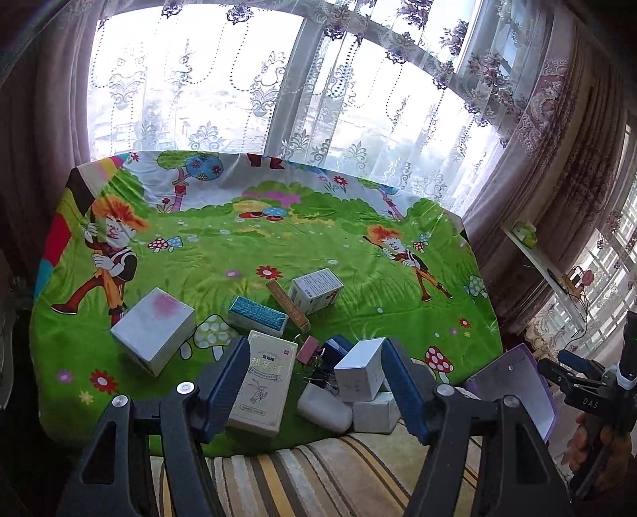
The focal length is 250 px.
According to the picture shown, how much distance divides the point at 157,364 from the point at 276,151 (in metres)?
0.66

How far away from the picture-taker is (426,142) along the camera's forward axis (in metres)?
0.74

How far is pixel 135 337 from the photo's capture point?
199mm

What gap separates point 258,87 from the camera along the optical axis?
1.683ft

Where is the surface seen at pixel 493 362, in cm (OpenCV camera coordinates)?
(35.4, 17.2, 36.9)

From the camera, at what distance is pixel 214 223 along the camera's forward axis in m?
0.44

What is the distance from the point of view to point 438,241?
594 mm

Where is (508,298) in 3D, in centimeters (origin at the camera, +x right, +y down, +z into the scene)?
(141.3, 17.1, 137.0)

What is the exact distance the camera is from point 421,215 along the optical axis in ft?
2.14

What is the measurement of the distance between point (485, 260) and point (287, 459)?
143.8 cm

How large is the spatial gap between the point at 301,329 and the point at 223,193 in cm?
40.1

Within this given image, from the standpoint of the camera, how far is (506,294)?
139.4cm

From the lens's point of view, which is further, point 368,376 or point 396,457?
point 368,376

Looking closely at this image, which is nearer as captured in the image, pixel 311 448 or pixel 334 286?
pixel 311 448

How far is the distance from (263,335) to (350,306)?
0.18 metres

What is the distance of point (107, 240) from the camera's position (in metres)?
0.29

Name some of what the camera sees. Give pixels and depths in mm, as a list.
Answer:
- green sheet (239, 255): 395 mm

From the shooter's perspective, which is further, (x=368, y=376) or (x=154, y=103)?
(x=154, y=103)
